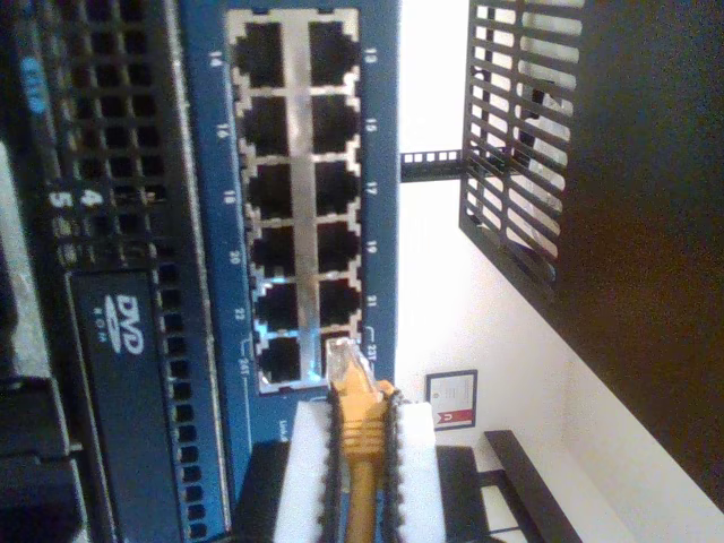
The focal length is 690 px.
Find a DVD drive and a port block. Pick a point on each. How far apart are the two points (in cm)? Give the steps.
DVD drive: at (119, 375), depth ~ 14.6 cm
Port block: at (296, 204), depth ~ 15.1 cm
Offset across the image ~ 5.2 cm
Depth offset = 15.1 - 14.6 = 0.5 cm
Total distance = sqrt(offset across the image**2 + depth offset**2) = sqrt(5.2**2 + 0.5**2) = 5.2 cm
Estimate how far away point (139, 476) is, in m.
0.157
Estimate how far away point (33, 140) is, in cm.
12.5
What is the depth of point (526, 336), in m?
4.487
